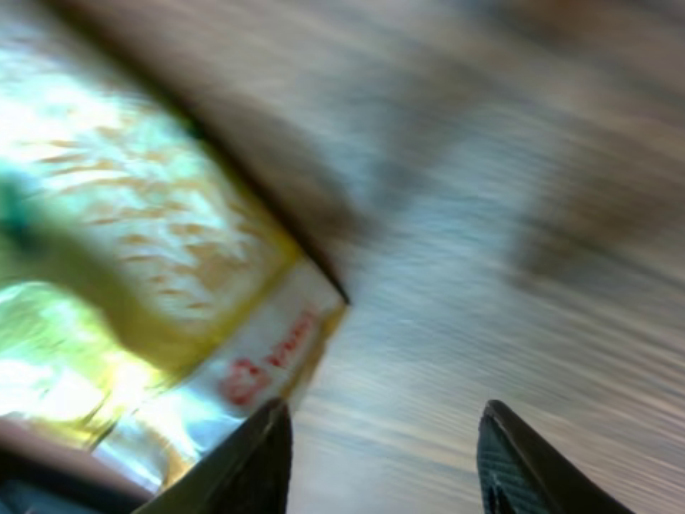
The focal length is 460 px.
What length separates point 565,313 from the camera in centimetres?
10.2

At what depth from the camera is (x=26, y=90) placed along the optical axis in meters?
0.10

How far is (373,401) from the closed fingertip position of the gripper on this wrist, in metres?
0.06

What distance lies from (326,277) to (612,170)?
2.72 inches

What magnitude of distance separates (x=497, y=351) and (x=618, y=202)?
0.05m

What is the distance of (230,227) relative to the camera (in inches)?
4.11

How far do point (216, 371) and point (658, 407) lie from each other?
0.363 feet

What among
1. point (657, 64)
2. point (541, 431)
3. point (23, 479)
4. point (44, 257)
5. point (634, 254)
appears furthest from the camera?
point (23, 479)

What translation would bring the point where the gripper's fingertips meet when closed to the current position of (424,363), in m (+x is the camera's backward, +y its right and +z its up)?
(-0.035, 0.015, 0.004)

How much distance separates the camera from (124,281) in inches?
4.25

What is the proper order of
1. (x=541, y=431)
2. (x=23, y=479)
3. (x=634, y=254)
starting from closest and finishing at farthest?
(x=634, y=254) → (x=541, y=431) → (x=23, y=479)

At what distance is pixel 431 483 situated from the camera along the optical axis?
17.5 centimetres

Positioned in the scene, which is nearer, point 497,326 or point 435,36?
point 435,36

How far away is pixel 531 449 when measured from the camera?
69 mm

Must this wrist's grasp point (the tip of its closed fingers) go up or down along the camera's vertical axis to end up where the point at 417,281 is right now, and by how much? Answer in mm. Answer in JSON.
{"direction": "up", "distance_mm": 28}

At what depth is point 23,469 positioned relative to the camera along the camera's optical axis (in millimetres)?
311

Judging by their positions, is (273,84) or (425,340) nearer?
(273,84)

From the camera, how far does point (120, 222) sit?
10.5 cm

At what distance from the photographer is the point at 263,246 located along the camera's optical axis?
10.7cm

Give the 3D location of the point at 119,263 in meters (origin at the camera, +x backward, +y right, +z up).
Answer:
(-0.108, -0.049, -0.001)

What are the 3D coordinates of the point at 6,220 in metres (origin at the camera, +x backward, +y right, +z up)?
(-0.110, -0.075, 0.008)

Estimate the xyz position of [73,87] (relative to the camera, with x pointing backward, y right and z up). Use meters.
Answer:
(-0.095, -0.052, 0.033)

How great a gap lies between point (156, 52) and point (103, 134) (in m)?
0.02

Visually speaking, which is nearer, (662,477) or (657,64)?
(657,64)

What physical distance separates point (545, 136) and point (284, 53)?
4.9 centimetres

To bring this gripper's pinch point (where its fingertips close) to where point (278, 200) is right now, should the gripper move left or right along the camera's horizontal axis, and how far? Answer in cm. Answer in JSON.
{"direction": "left", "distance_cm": 2.2}

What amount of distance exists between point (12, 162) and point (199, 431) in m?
0.07
